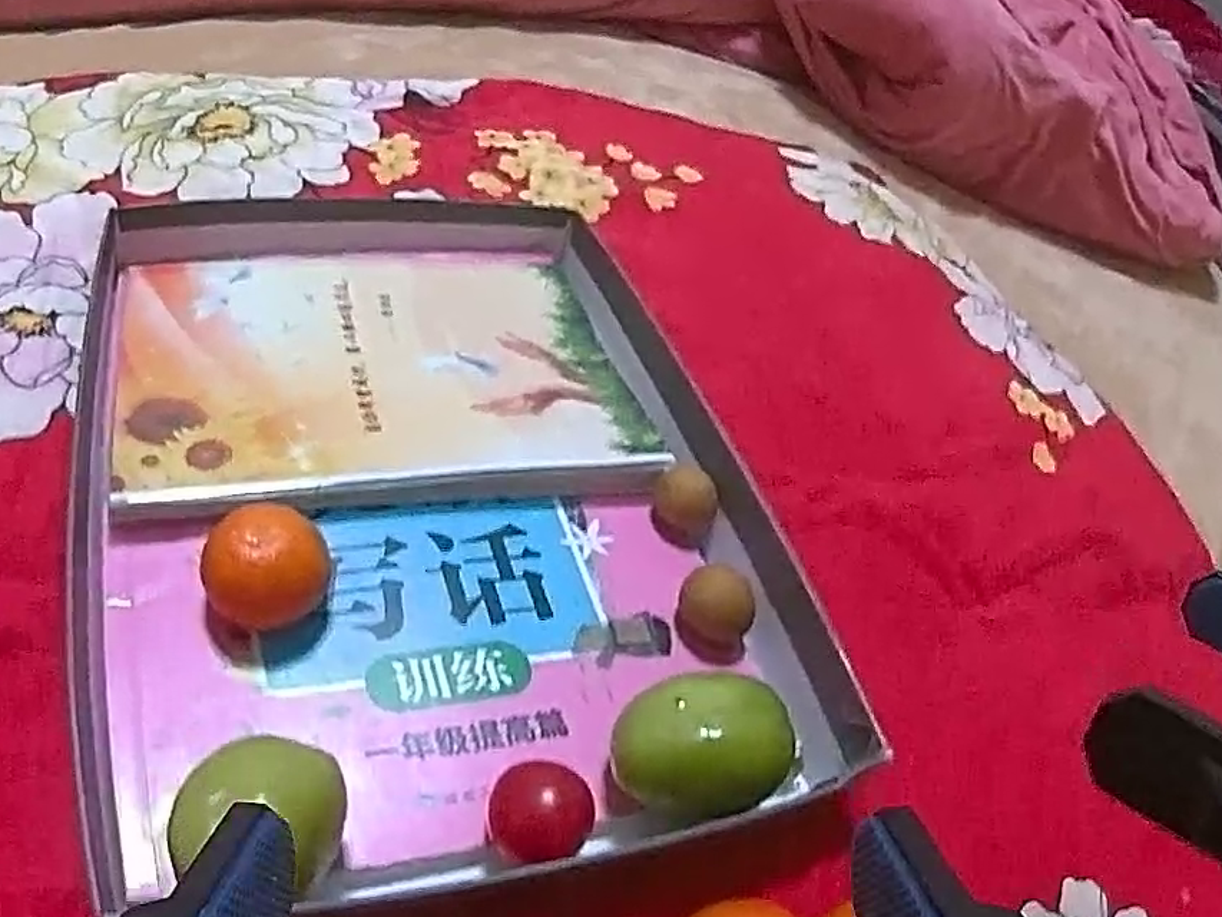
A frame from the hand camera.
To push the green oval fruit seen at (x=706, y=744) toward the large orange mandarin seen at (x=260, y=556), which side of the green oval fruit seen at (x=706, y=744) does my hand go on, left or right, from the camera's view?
right

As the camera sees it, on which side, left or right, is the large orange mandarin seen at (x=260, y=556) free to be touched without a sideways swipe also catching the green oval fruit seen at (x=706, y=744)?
left

